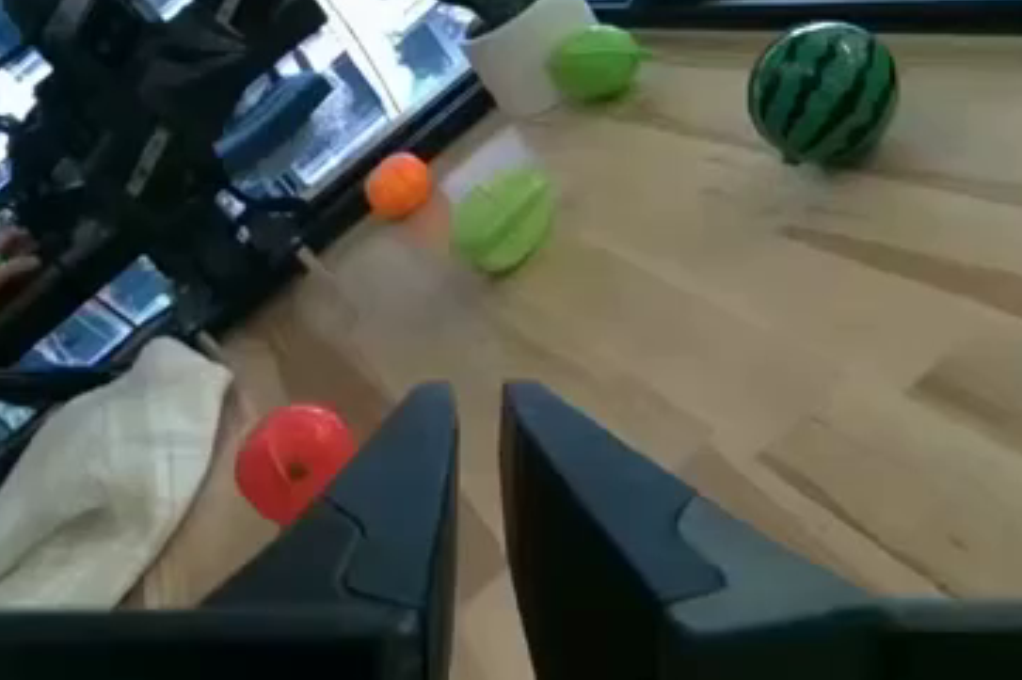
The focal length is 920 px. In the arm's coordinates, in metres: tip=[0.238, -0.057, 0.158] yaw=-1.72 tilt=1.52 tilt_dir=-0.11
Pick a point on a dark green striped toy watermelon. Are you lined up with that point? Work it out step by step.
Dark green striped toy watermelon: at (822, 74)
Spot straight below the gripper: below the picture
Error right in the picture ~ 0.128 m
Error up in the picture ~ 0.305 m
Picture right, in the arm's axes = (cos(yaw), sin(yaw)) = (cos(-1.72), sin(-1.72)) = (-0.149, -0.989)
Picture up, in the arm's axes = (-sin(yaw), cos(yaw)) = (0.989, -0.149)
Move = error right * picture right + error up * picture up = 0.128 * (-0.149, -0.989) + 0.305 * (0.989, -0.149) = (0.283, -0.172) m
Target = tip + move = (0.238, -0.057) + (0.283, -0.172) = (0.521, -0.229) m
Length of the move = sqrt(0.283**2 + (-0.172)**2) = 0.331 m
Lined up (within 0.02 m)? 0.331 >= 0.02, so no
